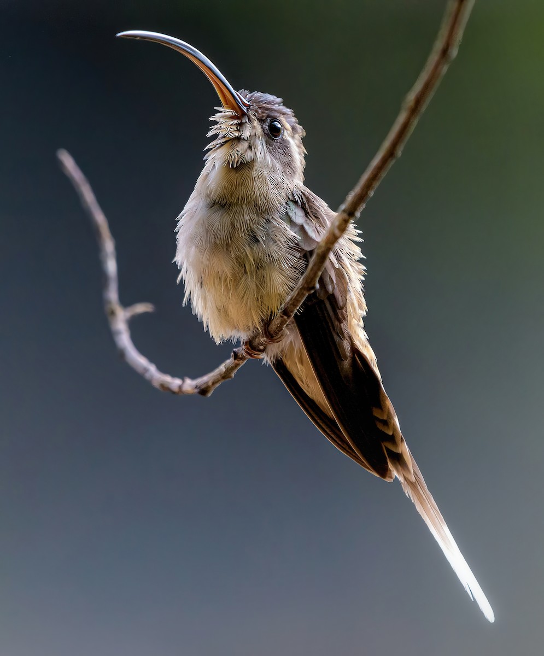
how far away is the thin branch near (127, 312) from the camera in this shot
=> around 18.5 cm
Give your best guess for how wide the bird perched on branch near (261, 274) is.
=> around 3.5 cm
